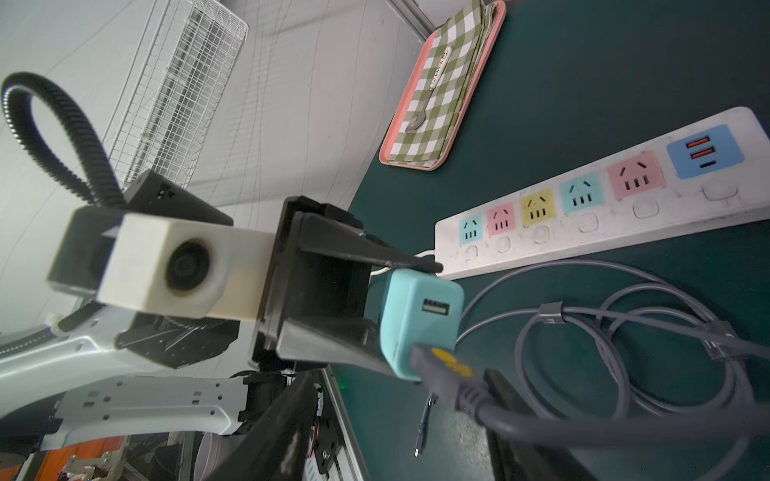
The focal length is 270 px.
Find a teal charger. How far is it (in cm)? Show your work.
Pixel: (423, 299)
Opposite edges: (381, 319), (457, 333)
Apparent size = sqrt((457 - 381)^2 + (333 - 319)^2) = 77 px
Physical size: about 3.4 cm
Depth = focal length * physical size / apparent size = 270 * 3.4 / 77 = 11.9 cm
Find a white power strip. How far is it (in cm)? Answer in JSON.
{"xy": [688, 182], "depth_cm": 21.4}
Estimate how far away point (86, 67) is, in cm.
44.8
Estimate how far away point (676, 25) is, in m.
0.281
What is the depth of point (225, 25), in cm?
50.3
